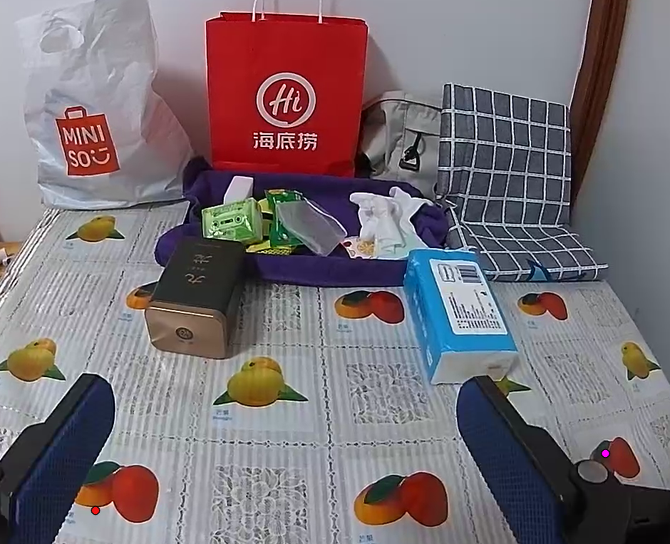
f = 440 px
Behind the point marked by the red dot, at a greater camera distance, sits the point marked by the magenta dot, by 9.9 cm.
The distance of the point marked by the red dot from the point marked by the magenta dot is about 50.0 cm.
